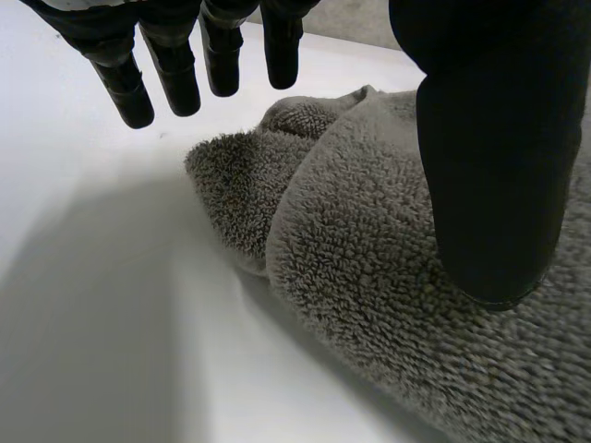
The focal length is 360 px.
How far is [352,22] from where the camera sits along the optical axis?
738 millimetres

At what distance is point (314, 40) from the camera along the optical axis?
0.699m

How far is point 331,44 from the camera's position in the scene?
69.8 centimetres

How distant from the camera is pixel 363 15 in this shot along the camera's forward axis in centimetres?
73.4
